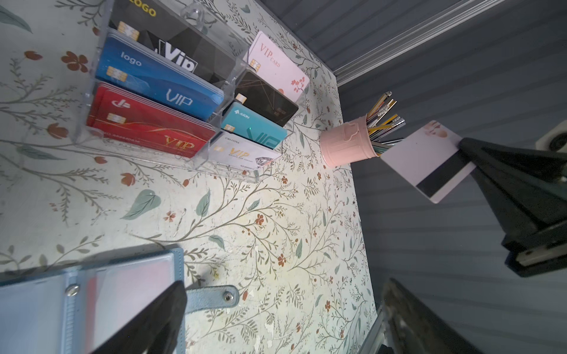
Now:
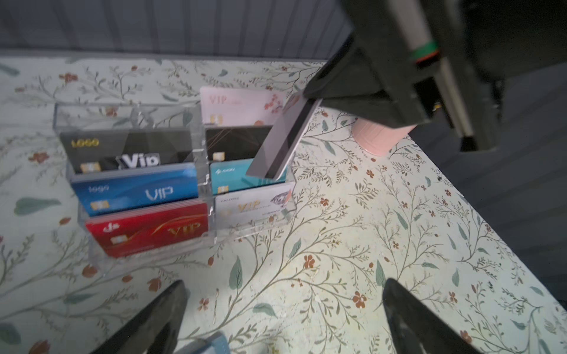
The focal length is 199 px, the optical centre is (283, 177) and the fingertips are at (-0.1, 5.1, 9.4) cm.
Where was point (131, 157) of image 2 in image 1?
[173, 49]
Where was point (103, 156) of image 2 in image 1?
[148, 30]
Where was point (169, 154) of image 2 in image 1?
[205, 70]
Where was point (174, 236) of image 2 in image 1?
[164, 144]
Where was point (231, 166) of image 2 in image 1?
[248, 114]
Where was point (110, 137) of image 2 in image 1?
[169, 18]
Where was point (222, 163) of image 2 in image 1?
[243, 107]
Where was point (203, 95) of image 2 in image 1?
[258, 39]
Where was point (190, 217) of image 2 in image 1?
[192, 136]
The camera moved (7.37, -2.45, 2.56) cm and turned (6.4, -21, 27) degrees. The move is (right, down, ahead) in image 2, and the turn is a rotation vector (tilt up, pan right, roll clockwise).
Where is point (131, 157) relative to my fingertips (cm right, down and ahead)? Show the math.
Same point in image 1: (173, 49)
Lens distortion: small
Corrected for the turn = (173, 49) rotated by (-6.4, 21, -27) degrees = (225, 129)
Parallax in x = 225 − 131 = 94 px
Pixels from centre = 225 − 283 = -58 px
Depth = (focal length × move right − pixels from centre × move ahead) / parallax = (199 × 7.37 − (-58) × 2.56) / 94 = (1466.63 − (-148.48)) / 94 = 1615.11 / 94 = 17.2 cm
Right of the camera = (x − centre x) × depth / focal length = (131 − 283) × 17.2 / 199 = -13.1 cm
Down from the camera = (y − centre y) × depth / focal length = (157 − 177) × 17.2 / 199 = -1.7 cm
From the fingertips = (right, down, depth) − fingertips = (-13.1, -1.7, 17.2) − (-0.1, 5.1, 9.4) = (-13.0, -6.8, 7.8) cm
Between the fingers? no
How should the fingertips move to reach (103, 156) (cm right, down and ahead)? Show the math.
Same point in image 1: (148, 30)
Lens distortion: small
Corrected for the turn = (148, 30) rotated by (-6.4, 21, -27) degrees = (205, 127)
Parallax in x = 205 − 103 = 102 px
Pixels from centre = 205 − 283 = -78 px
Depth = (focal length × move right − pixels from centre × move ahead) / parallax = (199 × 7.37 − (-78) × 2.56) / 102 = (1466.63 − (-199.68)) / 102 = 1666.31 / 102 = 16.3 cm
Right of the camera = (x − centre x) × depth / focal length = (103 − 283) × 16.3 / 199 = -14.7 cm
Down from the camera = (y − centre y) × depth / focal length = (156 − 177) × 16.3 / 199 = -1.7 cm
From the fingertips = (right, down, depth) − fingertips = (-14.7, -1.7, 16.3) − (-0.1, 5.1, 9.4) = (-14.6, -6.8, 6.9) cm
Between the fingers? no
